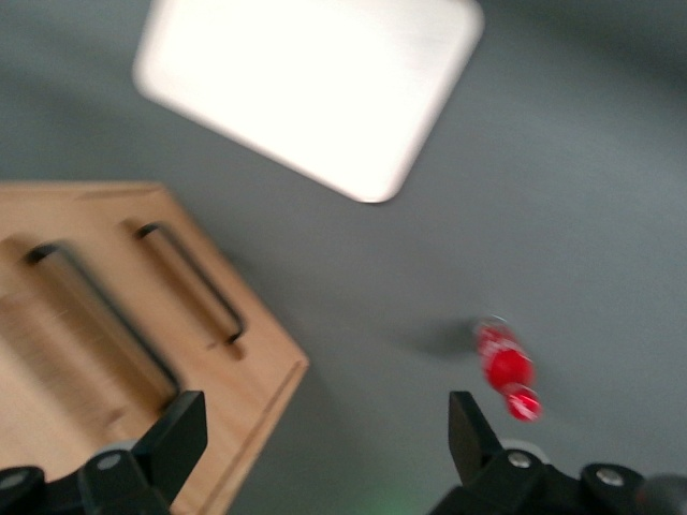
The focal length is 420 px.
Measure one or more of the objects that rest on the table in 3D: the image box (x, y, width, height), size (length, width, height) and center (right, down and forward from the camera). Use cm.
1. red bottle: [474, 317, 68, 105], [4.6, 3.8, 18.1], [18.8, 11.8, 48.0] cm

